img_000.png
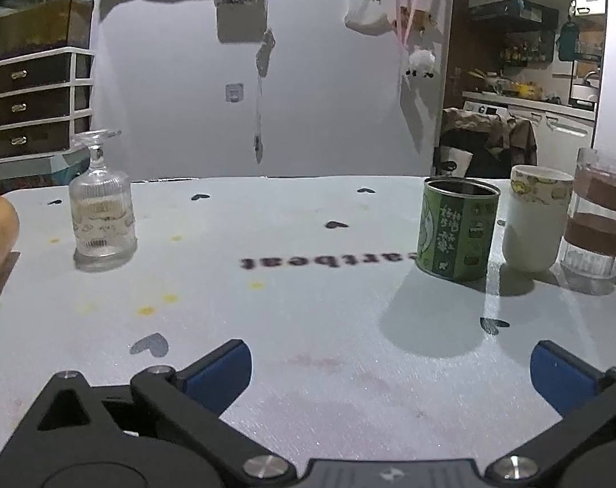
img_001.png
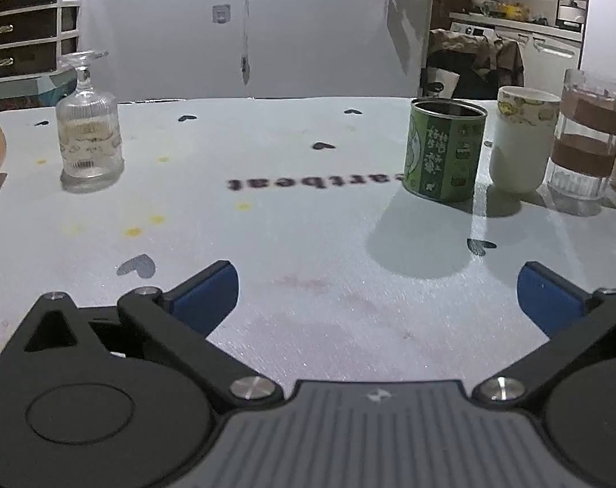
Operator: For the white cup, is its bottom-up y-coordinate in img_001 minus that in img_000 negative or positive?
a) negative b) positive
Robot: b)
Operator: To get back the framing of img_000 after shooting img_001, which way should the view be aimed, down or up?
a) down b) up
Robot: b)
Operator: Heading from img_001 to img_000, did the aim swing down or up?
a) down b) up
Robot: b)
